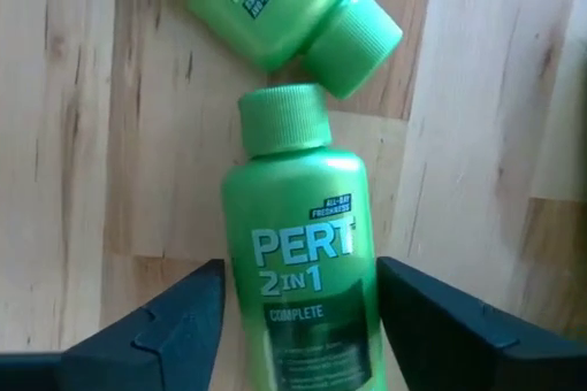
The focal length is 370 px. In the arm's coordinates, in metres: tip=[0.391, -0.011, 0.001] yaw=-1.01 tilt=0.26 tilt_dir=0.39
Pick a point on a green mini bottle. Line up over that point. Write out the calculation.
Green mini bottle: pixel (297, 270)
Where the gripper would land: (307, 269)
Gap right in the image ≈ -0.006 m
Gap up in the image ≈ 0.006 m
Image right, in the arm's axes = (cos(yaw), sin(yaw)) = (cos(-1.01), sin(-1.01)) = (0.532, -0.847)
Image up, in the arm's axes = (-sin(yaw), cos(yaw)) = (0.847, 0.532)
Move = gap right × image right + gap up × image up = -0.006 × (0.532, -0.847) + 0.006 × (0.847, 0.532) = (0.002, 0.008) m
Target = tip + move = (0.391, -0.011) + (0.002, 0.008) = (0.393, -0.003) m
Length of the move = √(0.002² + 0.008²) = 0.008 m
Lined up before the move (within 0.02 m)? 0.008 < 0.02, so yes
